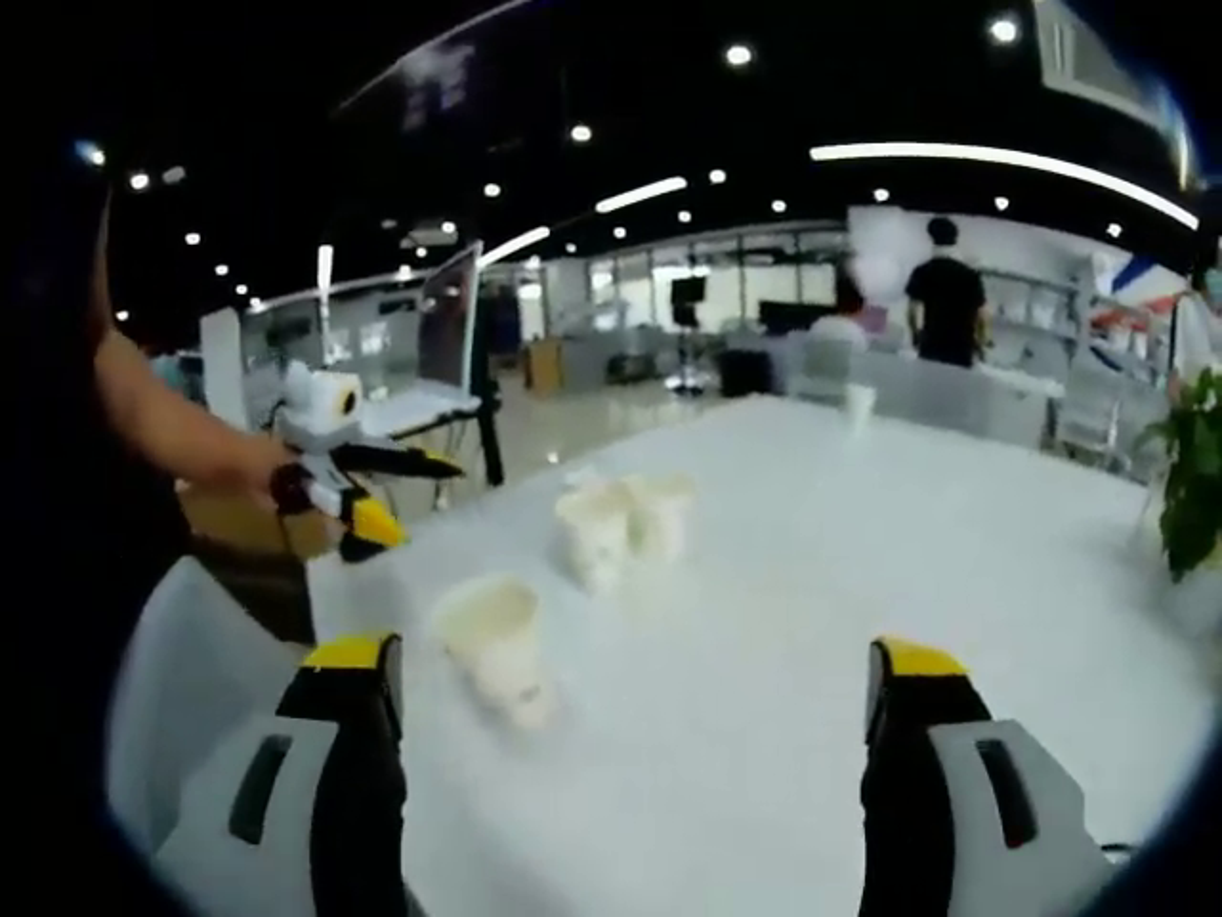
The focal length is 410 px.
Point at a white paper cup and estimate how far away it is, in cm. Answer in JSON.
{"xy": [592, 514], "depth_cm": 37.4}
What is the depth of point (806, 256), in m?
4.724
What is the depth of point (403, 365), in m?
5.204
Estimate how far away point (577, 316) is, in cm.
569.6
